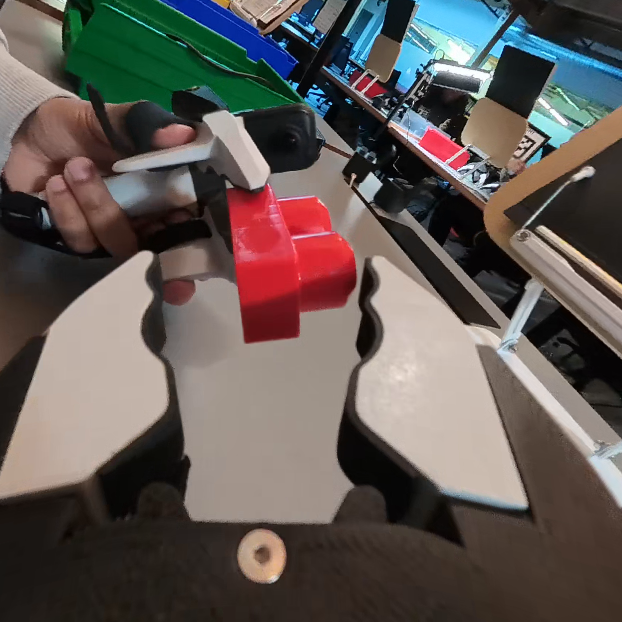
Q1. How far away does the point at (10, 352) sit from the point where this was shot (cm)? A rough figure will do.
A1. 18 centimeters.

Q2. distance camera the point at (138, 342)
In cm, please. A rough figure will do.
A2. 9 centimeters.

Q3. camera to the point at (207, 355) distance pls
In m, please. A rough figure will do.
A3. 0.26 meters.

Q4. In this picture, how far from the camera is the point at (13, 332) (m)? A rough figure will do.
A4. 0.19 meters.

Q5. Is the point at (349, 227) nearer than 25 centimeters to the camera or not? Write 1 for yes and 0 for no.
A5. 0

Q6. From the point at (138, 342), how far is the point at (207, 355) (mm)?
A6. 177 millimeters.

